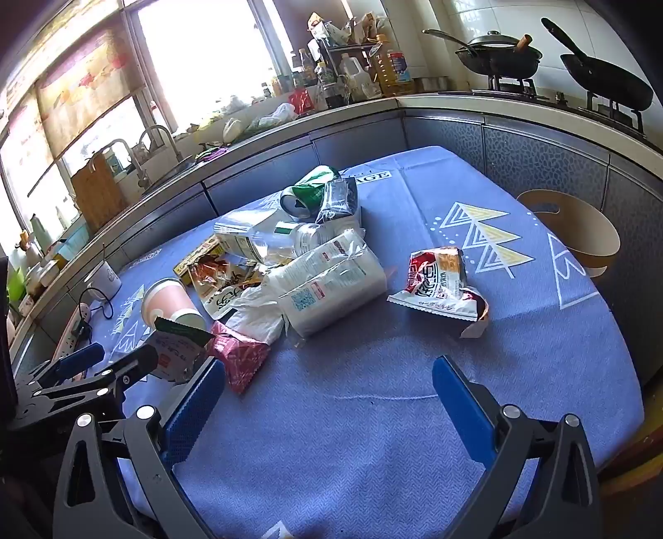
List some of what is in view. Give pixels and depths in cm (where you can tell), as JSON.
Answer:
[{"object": "tan round bin", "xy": [580, 232]}, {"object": "red-white snack bag", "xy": [439, 282], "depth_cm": 21.2}]

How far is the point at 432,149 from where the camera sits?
465 millimetres

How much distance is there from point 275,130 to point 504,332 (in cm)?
86.0

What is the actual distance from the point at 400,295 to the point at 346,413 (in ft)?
0.345

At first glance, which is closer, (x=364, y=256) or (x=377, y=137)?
(x=364, y=256)

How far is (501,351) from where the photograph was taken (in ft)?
0.526

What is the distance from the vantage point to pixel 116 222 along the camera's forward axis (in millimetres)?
676

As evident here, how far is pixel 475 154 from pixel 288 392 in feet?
2.566

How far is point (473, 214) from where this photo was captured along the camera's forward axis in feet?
0.915

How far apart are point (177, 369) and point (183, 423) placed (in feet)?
0.668

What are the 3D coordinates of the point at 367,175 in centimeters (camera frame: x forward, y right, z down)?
(46.8, 8.0, -21.8)

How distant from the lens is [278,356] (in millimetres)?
229

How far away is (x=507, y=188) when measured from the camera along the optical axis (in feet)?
1.774

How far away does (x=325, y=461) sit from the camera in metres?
0.152

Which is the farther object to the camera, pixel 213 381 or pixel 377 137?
pixel 377 137

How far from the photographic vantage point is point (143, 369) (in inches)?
5.05

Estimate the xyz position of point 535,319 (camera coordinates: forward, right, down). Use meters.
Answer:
(0.161, 0.177, 0.029)
